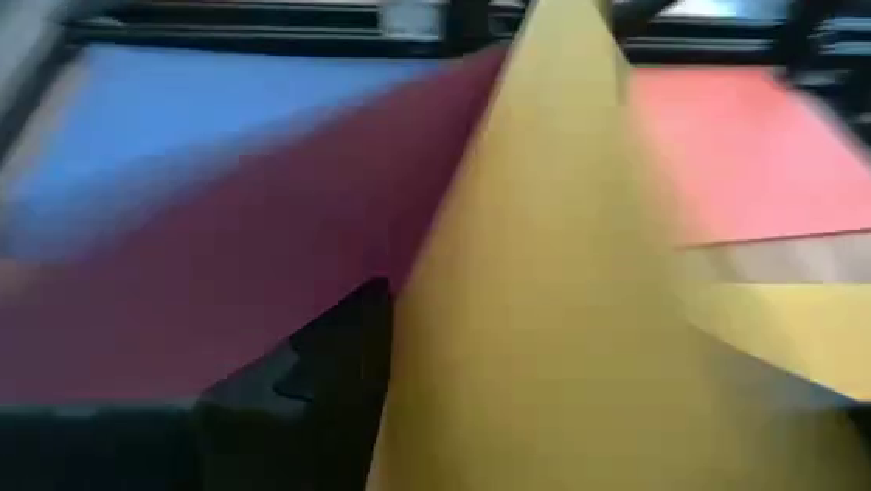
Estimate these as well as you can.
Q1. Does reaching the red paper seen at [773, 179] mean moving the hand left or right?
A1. right

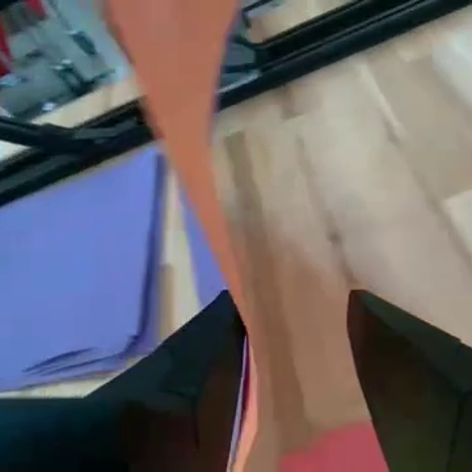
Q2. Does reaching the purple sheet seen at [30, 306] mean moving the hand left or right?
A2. left

